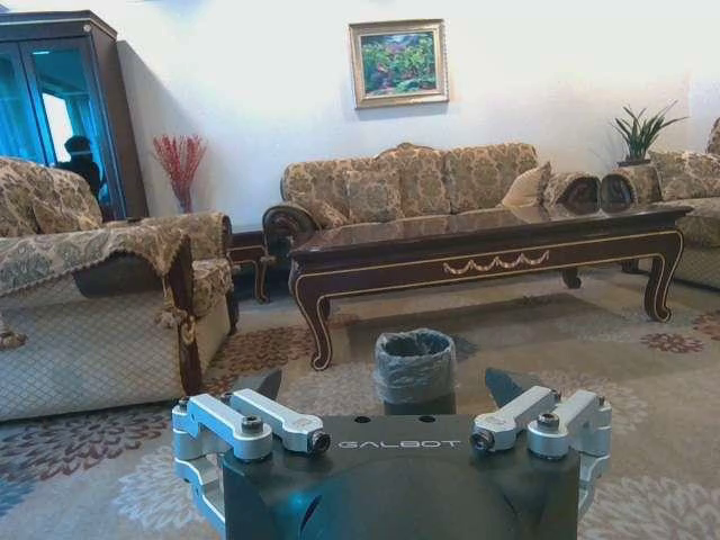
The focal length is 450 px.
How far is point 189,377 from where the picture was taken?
161.7 cm

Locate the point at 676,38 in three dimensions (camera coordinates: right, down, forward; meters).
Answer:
(2.730, -2.061, 3.816)

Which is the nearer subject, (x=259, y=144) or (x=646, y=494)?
(x=646, y=494)

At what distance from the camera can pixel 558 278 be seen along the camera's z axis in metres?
2.85

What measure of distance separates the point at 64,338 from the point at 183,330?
1.285ft

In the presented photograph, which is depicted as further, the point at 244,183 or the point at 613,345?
the point at 244,183

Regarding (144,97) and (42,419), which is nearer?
(42,419)

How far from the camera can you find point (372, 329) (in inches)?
91.08

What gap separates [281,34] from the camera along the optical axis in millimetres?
3503

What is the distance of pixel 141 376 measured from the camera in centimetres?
155.9

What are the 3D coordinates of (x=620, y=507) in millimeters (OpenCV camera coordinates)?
(557, 500, 947)

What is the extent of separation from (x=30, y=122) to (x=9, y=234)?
2119 mm

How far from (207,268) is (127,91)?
2.37 metres

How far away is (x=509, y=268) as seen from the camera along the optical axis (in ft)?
6.04

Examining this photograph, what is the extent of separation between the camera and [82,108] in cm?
315.0

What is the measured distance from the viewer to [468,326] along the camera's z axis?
2200 mm

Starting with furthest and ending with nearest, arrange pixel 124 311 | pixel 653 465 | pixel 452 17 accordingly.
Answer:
pixel 452 17
pixel 124 311
pixel 653 465

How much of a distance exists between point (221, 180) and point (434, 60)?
2028 millimetres

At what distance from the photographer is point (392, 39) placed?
358.4cm

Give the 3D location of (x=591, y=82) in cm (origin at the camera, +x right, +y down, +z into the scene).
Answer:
(198.8, -168.0, 381.2)

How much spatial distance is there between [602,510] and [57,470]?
57.81 inches

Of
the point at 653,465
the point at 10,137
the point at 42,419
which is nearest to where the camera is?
the point at 653,465

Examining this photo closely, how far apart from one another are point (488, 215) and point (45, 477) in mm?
2138
